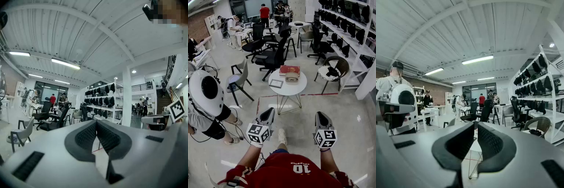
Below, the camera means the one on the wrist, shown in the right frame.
[INFO] lens-to-point at <493, 83> distance: 441 cm.
[INFO] the point at <453, 48> depth estimate: 203 cm.
[INFO] the point at <465, 38> distance from viewpoint: 165 cm.
[INFO] measured depth of the point at <490, 111>: 165 cm.
[INFO] measured depth of the point at <503, 54>: 211 cm.
